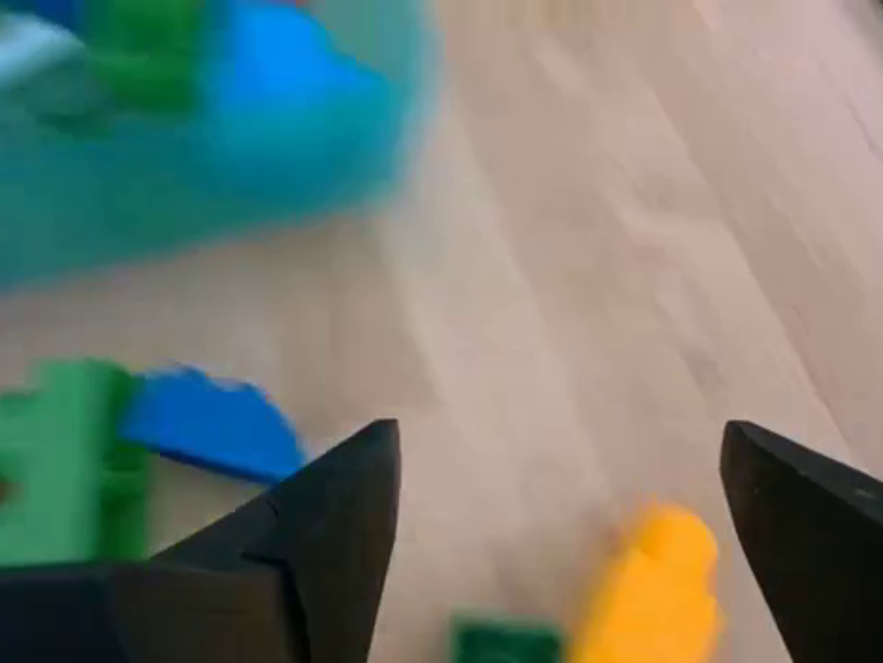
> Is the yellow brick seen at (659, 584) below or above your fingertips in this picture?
Below
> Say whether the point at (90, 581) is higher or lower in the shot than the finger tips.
Lower
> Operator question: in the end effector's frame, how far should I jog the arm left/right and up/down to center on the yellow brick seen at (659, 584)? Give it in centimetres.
Right 3.0 cm and down 6.4 cm
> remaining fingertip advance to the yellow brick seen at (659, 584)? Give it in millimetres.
37 mm
